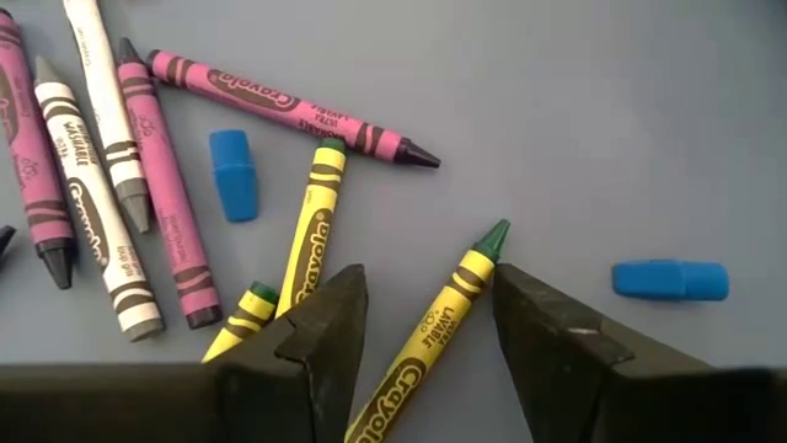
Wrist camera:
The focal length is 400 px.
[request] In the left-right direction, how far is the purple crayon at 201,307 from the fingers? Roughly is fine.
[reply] 6 cm to the left, approximately.
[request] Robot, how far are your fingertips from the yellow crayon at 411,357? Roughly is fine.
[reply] The gap is 2 cm.
